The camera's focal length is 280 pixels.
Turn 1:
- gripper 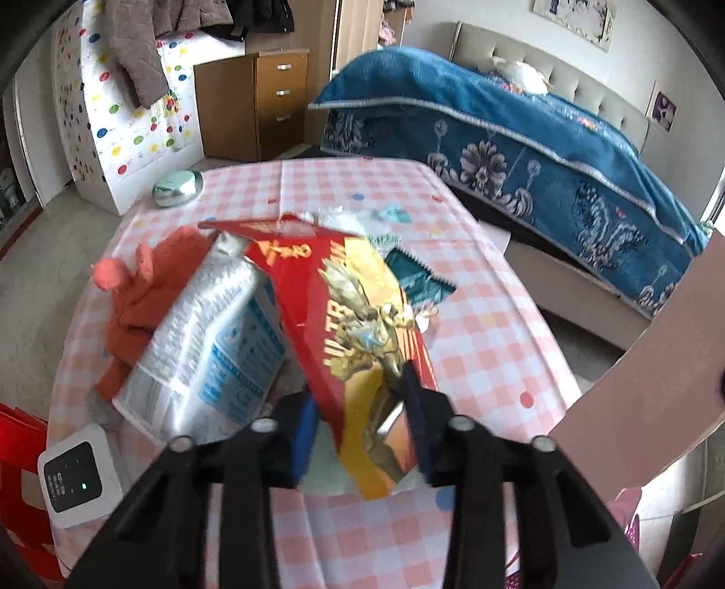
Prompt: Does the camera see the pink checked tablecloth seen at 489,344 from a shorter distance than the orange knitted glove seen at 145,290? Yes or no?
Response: No.

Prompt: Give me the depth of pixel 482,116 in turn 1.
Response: 33.2 centimetres, roughly.

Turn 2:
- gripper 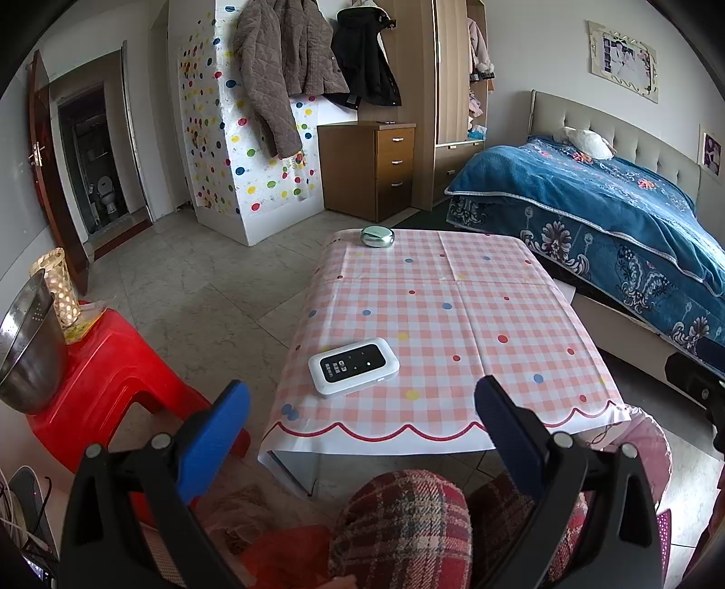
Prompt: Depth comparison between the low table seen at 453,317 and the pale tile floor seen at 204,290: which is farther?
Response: The pale tile floor, by depth.

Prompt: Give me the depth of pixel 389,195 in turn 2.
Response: The depth is 155.5 centimetres.

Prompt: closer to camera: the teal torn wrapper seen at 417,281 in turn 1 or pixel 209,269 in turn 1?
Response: Pixel 209,269 in turn 1 is closest.

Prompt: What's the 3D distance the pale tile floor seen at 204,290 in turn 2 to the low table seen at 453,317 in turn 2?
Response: Roughly 119.8 centimetres.

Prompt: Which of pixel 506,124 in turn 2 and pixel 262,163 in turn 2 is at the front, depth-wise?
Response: Looks like pixel 262,163 in turn 2.

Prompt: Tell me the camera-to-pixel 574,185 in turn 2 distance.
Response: It's 51.4 centimetres away.

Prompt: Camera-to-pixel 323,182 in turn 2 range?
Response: Pixel 323,182 in turn 2 sits about 166.8 centimetres away.

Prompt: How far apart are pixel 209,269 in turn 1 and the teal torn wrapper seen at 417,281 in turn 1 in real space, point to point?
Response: Around 12.0 centimetres.

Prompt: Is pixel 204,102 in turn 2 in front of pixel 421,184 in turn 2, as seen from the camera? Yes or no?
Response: Yes.

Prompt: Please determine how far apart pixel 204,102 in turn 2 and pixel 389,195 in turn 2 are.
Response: Best guess: 121.5 centimetres.

